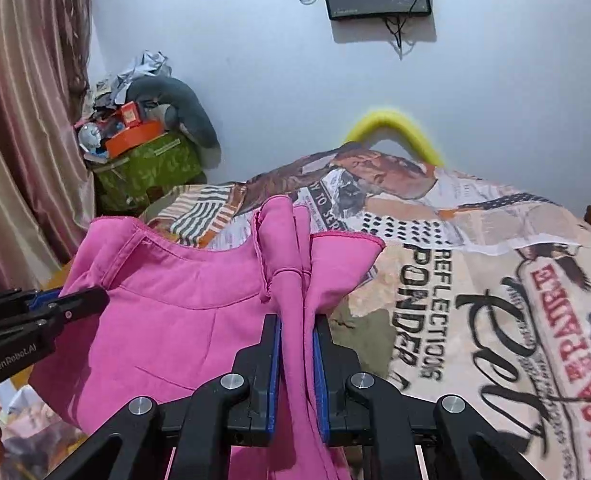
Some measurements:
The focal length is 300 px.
Q1. Looking at this photo, what's the depth of the cluttered green box near (x=143, y=170)? A rough figure will do.
A1. Around 1201 millimetres.

Q2. what depth is the printed newspaper-pattern cover near (x=516, y=299) at
A rough figure will do.
A2. It's 269 millimetres away.

Q3. Guess how far the pink pants near (x=176, y=318) is from the lens. A rough figure will do.
A3. Approximately 173 millimetres.

Q4. Give me the range from the camera to the spot at pixel (x=476, y=189). A rough figure will do.
A4. Roughly 436 millimetres from the viewpoint.

Q5. What depth does the camera see the spot at pixel (x=156, y=243) at? A rough figure will do.
A5. I'd estimate 216 millimetres.

